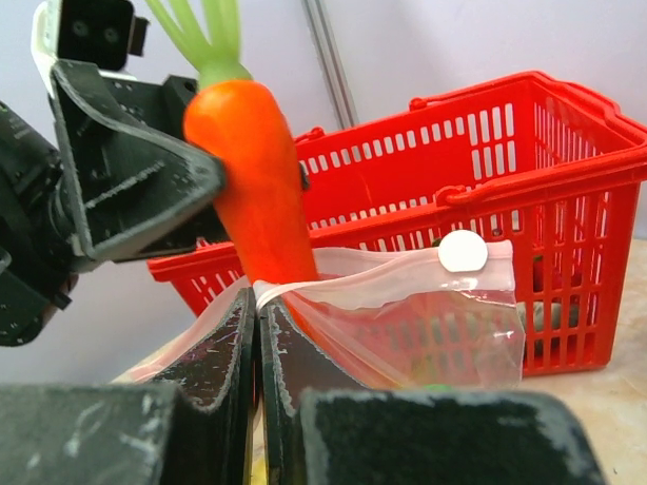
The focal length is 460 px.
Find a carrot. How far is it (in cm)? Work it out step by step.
Pixel: (236, 123)
Opposite edges: (191, 142), (280, 109)
Size in the image = sqrt((280 - 191)^2 + (142 - 109)^2) = 95 px
Physical size ≈ 3.7 cm
Depth = focal length * physical size / size in the image = 460 * 3.7 / 95 = 17.9 cm
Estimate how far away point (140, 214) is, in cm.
20.0
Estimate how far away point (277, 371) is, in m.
0.083
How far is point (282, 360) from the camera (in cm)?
8.8
